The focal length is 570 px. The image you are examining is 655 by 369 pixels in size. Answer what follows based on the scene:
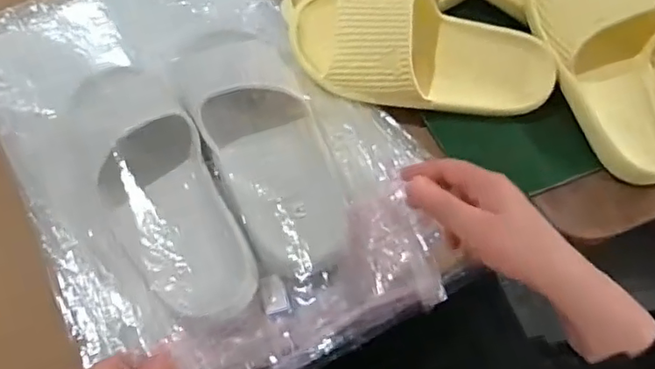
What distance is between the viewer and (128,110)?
551 millimetres

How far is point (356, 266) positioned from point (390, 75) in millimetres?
176

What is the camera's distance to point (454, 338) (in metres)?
0.623

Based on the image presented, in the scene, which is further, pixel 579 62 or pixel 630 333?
pixel 579 62

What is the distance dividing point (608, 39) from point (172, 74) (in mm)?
423

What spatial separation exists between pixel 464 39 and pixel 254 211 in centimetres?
27.0

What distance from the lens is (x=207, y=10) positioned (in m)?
0.615

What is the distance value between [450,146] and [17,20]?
1.584 feet

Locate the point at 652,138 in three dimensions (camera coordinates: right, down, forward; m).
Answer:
(0.306, -0.045, 0.557)

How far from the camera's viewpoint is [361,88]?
0.549 metres

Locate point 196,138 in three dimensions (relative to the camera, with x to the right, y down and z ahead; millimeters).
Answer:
(-117, -41, 499)

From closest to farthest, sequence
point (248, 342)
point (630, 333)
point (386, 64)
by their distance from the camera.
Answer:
1. point (630, 333)
2. point (248, 342)
3. point (386, 64)

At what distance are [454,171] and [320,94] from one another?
17.1 centimetres

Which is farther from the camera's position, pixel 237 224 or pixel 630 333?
pixel 237 224

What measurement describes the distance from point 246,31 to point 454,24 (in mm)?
214

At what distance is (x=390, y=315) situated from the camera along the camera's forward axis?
501mm

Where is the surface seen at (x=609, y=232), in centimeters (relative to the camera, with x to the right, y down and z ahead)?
(25.4, 4.2, 53.7)

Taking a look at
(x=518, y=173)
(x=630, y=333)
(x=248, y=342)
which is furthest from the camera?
(x=518, y=173)

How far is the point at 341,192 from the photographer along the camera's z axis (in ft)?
1.677

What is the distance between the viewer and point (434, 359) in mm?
625

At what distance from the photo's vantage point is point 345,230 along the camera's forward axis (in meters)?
0.508

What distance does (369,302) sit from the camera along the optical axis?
50.2 centimetres
